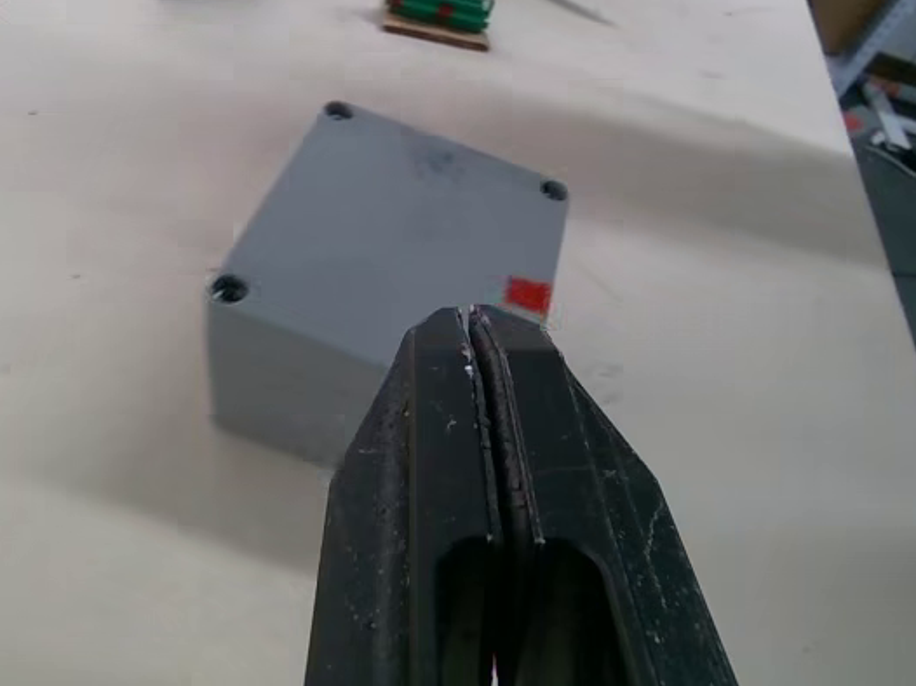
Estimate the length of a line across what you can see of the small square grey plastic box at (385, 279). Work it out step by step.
Actual span ≈ 9.1 cm
Edge pixels: (316, 464), (440, 137)
Span in the image = √((440 - 316)² + (464 - 137)²) = 350 px
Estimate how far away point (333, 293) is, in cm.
14.3
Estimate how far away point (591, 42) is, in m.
0.344
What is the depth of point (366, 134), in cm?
17.9
